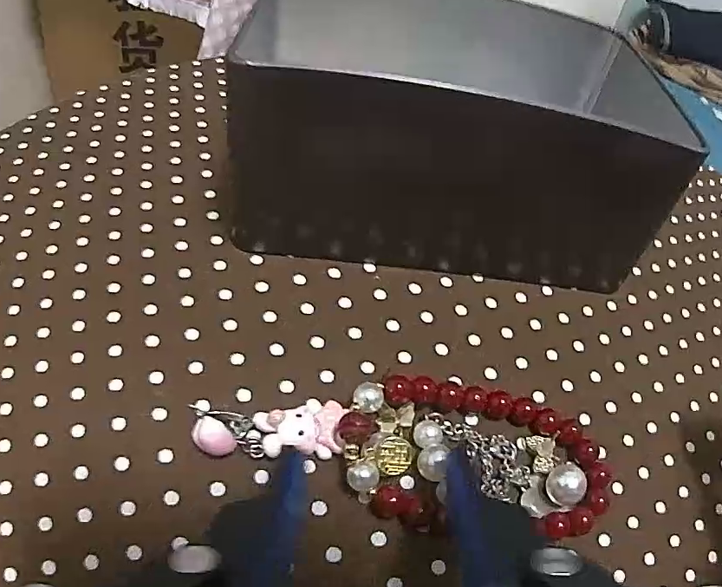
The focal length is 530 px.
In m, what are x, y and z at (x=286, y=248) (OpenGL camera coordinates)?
(-0.024, 0.015, -0.174)

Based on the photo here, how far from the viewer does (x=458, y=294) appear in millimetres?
175

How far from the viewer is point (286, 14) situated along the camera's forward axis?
194mm

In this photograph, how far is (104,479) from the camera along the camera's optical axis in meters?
0.121

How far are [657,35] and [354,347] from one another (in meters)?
1.338

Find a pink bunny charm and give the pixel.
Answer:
(299, 427)

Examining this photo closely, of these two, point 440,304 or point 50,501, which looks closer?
point 50,501

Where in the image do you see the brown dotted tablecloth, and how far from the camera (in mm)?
(29,352), 140 mm

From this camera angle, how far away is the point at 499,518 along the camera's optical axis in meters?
0.088

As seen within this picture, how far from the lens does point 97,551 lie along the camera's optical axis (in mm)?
109

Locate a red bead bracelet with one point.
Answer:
[489,403]

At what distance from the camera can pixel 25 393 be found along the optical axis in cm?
13.1

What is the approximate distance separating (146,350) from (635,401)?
0.154 metres

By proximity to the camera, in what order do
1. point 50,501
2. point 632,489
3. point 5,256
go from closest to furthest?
point 50,501, point 632,489, point 5,256

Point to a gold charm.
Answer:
[391, 455]

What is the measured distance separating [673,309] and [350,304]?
0.128 m

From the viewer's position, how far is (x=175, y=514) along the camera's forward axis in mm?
119

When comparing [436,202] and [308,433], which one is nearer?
[308,433]

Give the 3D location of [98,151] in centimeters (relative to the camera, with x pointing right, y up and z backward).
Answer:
(-10.9, 6.0, -20.0)

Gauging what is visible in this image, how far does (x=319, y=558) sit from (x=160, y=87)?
220 mm

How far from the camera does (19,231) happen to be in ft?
0.553

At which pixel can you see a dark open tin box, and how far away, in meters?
(447, 178), 0.149 meters
